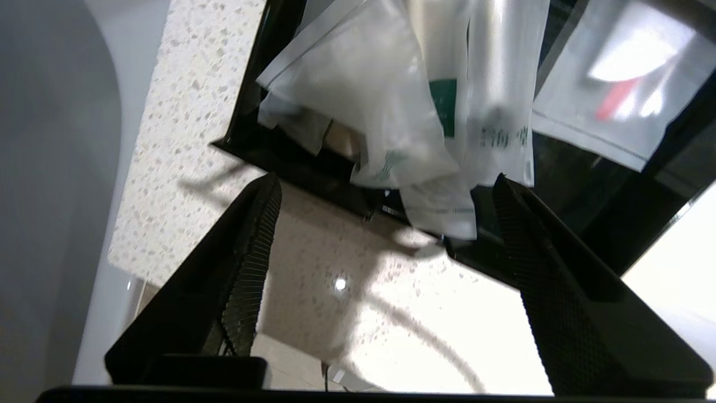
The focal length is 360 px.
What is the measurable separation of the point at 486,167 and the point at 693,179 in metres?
0.089

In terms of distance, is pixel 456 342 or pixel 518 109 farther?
pixel 456 342

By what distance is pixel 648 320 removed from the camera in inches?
2.78

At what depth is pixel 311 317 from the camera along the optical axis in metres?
0.260

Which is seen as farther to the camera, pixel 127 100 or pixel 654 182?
pixel 127 100

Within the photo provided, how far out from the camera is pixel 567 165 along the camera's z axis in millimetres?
197

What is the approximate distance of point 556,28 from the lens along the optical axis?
0.172 meters

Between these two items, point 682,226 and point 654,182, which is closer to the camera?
point 654,182

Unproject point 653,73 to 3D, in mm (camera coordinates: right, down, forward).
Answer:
(142, -63, 172)

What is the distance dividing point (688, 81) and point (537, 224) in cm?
14.6

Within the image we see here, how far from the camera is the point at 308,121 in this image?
18.9 centimetres

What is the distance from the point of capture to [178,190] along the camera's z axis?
23.5 centimetres

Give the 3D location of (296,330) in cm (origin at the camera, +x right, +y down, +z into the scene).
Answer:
(-4.5, 9.1, 26.6)

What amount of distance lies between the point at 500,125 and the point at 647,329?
0.126 m

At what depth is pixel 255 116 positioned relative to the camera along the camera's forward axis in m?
0.183

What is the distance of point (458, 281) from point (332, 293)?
86 mm

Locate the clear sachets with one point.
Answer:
(390, 101)

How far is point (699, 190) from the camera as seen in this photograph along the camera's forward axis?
15.9 centimetres
